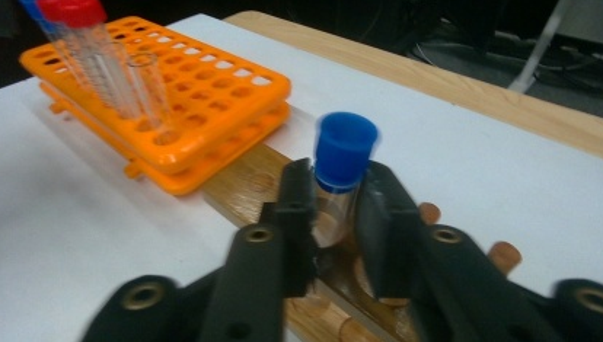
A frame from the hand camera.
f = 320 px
Q: By what amount is the spot at (549, 69) deeper than the spot at (326, 285)?
A: Approximately 140.6 centimeters.
Q: Which is the more faraway one, the spot at (325, 16) or the blue-capped tube at (341, 171)?
A: The spot at (325, 16) is further away.
Q: Tell me how far into the scene the spot at (216, 235) sits, measured from the camera.
A: It's 20.9 centimeters away.
